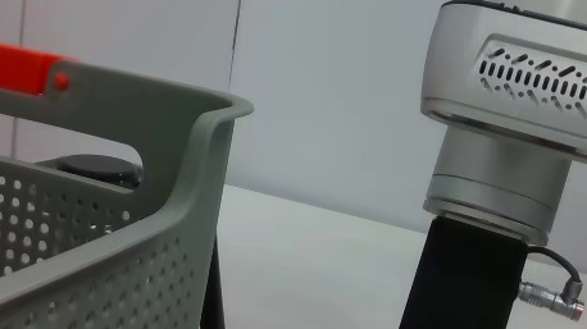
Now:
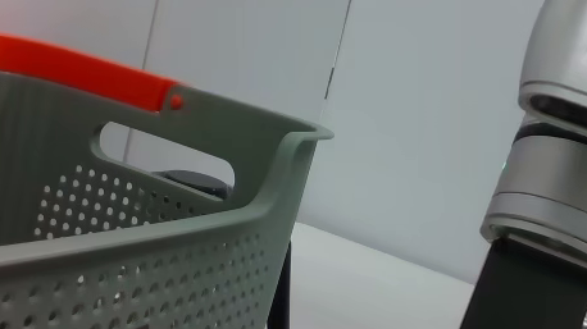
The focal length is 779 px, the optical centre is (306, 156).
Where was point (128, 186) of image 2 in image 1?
[17, 184]
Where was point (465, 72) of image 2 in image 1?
[379, 7]
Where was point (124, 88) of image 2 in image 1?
out of view
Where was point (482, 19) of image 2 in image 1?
out of view
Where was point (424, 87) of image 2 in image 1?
[338, 27]
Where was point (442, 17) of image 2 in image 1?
out of view
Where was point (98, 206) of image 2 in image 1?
out of view
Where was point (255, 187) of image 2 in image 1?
[168, 174]
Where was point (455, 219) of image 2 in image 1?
[382, 163]
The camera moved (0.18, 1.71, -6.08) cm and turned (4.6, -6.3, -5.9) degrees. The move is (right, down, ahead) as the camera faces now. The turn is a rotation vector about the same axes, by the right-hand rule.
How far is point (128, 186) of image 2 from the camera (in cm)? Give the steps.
Match in image 1: (17, 184)
Lens distortion: small
With the camera's turn undone = (17, 184) rotated by (-4.6, 6.3, 5.9) degrees = (105, 220)
Disparity in y = 220 - 186 = 34 px
Pixels from centre = 220 - 156 = 64 px
Depth = (focal length × move down - pixels from centre × move ahead) / disparity = (779 × 1.71 - 64 × (-6.08)) / 34 = (1332.09 - (-389.12)) / 34 = 1721.21 / 34 = 50.6 cm
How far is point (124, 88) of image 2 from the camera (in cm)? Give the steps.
Match in image 1: out of view, so can't triangulate
Depth by eye ≈ 50.5 cm
